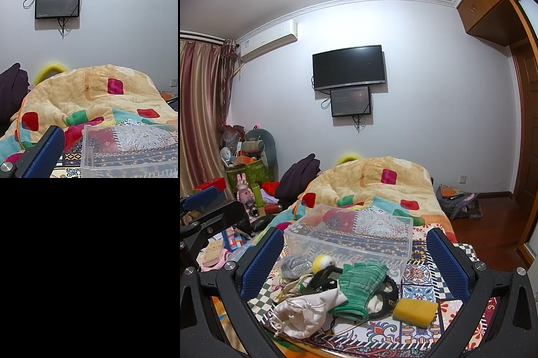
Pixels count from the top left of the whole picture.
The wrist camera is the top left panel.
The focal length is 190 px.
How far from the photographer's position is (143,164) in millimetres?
277

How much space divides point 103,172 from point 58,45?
4.960 ft

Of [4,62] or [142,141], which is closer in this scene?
[142,141]

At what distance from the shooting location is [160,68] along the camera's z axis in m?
1.86

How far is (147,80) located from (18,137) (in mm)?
752

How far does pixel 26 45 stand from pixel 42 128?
1074 mm

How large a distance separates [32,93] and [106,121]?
506 mm

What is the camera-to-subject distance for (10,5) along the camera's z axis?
4.888 ft

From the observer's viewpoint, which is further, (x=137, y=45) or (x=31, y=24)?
(x=137, y=45)

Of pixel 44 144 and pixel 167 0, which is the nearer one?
pixel 44 144

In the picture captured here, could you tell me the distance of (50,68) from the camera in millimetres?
1688

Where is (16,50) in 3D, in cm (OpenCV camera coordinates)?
(-68.4, -32.8, 162.9)

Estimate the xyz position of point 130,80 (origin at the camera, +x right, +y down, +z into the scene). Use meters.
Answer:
(0.219, -0.044, 0.992)

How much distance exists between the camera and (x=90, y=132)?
0.43 meters

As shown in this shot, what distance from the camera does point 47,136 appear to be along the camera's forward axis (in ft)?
0.35

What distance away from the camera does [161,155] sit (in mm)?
411

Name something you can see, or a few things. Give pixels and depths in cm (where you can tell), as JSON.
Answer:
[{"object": "rumpled yellow quilt", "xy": [92, 97], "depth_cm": 89.6}, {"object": "clear plastic box", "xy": [141, 152]}]

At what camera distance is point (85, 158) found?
0.989ft
